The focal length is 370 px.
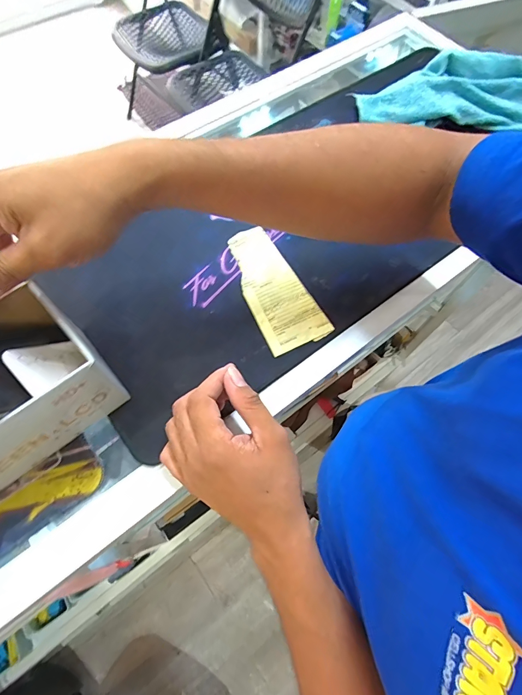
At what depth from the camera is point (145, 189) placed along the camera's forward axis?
24.6 centimetres

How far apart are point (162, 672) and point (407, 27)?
1.653m

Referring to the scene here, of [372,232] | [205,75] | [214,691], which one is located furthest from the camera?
[205,75]

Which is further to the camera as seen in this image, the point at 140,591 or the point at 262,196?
the point at 140,591

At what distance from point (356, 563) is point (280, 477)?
82 mm

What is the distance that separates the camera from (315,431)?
43.15 inches

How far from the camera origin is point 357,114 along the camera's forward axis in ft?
1.690

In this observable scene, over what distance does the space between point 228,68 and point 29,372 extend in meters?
1.962

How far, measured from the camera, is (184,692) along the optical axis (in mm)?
1079

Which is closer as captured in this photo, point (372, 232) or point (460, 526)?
point (460, 526)

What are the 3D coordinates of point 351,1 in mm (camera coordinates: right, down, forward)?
(354, -1356, 1456)

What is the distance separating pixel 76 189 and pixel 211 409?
0.572 ft

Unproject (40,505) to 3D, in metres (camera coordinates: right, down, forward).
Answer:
(-0.188, 0.135, 0.315)

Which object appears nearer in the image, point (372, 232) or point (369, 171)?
point (369, 171)

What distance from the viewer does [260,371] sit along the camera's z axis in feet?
1.205

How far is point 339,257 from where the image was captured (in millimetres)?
424

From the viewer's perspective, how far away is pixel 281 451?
28.8 centimetres

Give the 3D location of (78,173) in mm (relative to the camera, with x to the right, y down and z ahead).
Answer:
(-112, -106, 227)

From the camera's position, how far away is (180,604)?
1.158 metres

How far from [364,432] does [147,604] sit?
1144 millimetres

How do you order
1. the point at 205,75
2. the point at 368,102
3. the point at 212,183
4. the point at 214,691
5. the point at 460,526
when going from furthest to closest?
the point at 205,75 > the point at 214,691 > the point at 368,102 > the point at 212,183 > the point at 460,526

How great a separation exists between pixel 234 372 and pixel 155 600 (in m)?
1.173

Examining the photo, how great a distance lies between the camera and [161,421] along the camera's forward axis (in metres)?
0.347
